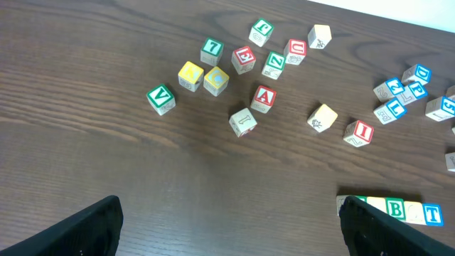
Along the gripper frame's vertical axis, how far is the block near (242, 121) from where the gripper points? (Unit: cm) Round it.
Down 7 cm
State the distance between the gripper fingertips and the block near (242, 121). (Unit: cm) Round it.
Approx. 25 cm
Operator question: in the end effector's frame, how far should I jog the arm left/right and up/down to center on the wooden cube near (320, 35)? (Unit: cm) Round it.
Right 16 cm, up 4 cm
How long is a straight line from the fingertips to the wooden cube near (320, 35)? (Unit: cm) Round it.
Approx. 41 cm
